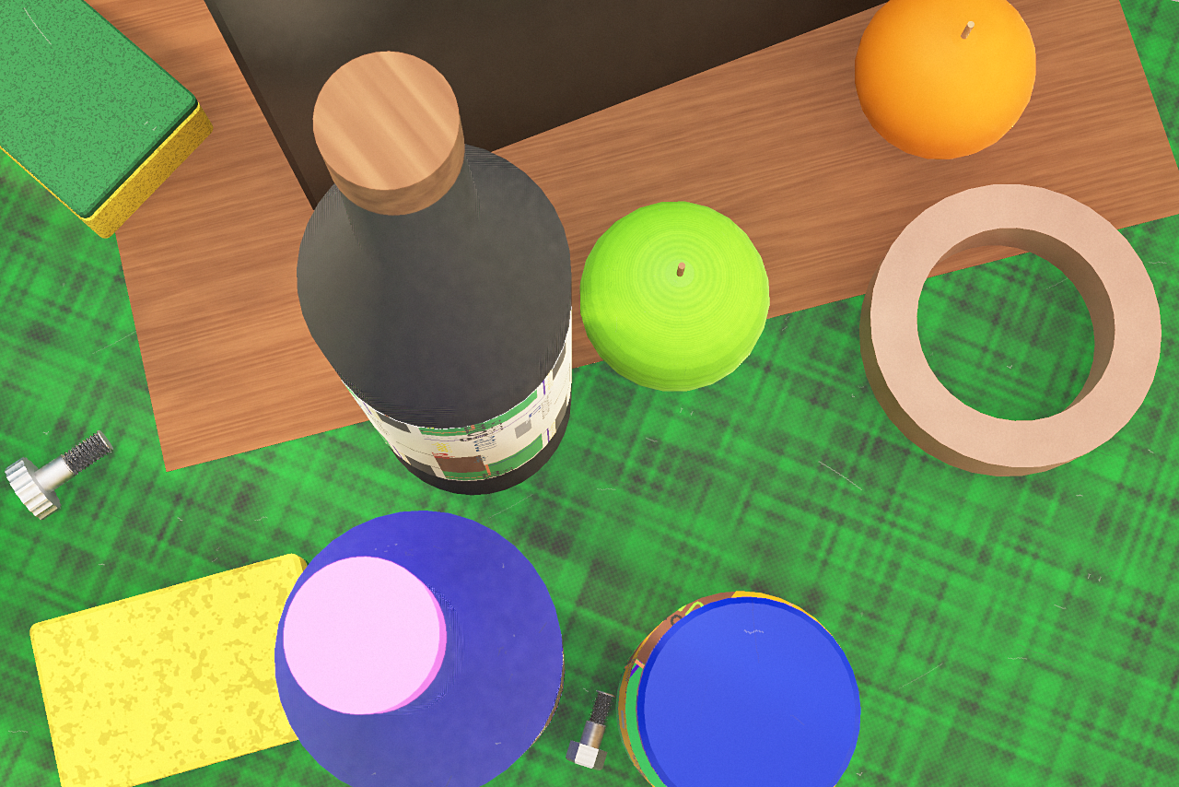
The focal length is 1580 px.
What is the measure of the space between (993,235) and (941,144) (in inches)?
1.78

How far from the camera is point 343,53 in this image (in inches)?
19.76

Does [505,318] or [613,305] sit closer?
[505,318]

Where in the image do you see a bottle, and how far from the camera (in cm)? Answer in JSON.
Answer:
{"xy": [414, 650], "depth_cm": 30.3}

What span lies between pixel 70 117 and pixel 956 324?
35.4 cm

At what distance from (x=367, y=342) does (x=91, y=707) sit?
23.8 cm

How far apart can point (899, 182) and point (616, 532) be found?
0.182m

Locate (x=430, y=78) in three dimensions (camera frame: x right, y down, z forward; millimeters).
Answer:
(-33, -65, 325)

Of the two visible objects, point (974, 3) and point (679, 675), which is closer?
point (679, 675)

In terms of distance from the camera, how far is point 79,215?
598 mm

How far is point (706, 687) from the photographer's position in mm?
467

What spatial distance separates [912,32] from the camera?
1.925ft

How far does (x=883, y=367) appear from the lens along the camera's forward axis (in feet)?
1.963

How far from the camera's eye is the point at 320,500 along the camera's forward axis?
0.610 meters

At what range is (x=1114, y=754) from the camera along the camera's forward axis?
59.5 centimetres

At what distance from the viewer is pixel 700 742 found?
0.464 m

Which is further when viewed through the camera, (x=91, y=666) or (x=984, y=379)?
(x=984, y=379)

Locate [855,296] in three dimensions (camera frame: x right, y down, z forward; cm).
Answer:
(10.6, -3.9, 62.8)
